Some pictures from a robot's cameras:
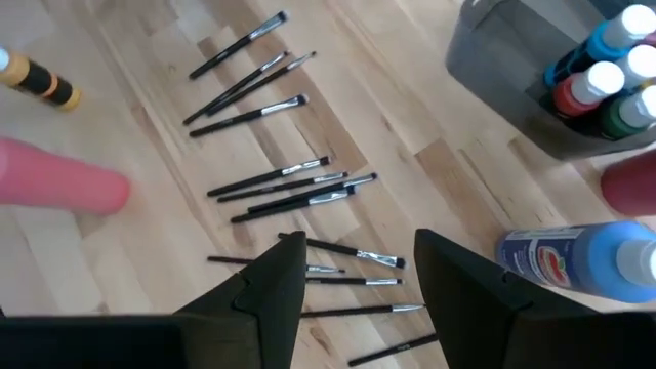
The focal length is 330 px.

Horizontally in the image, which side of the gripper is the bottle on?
Left.
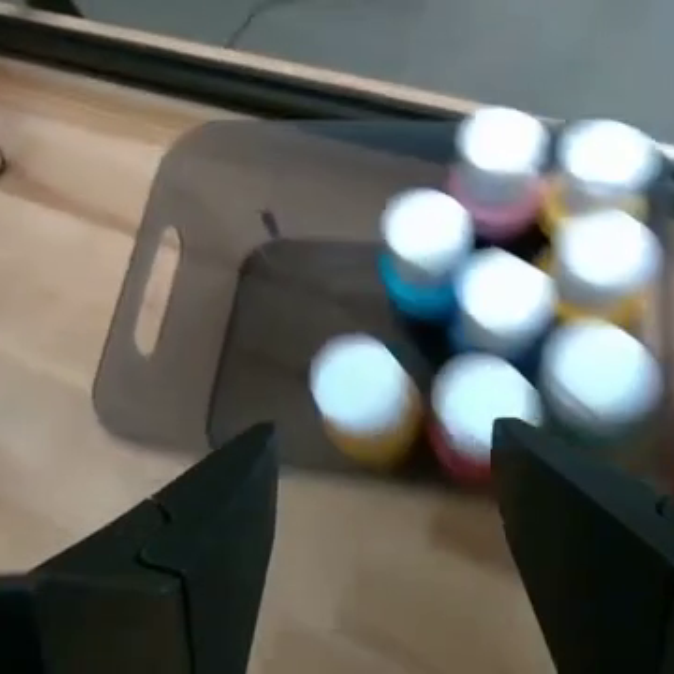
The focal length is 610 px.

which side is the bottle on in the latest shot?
Right.
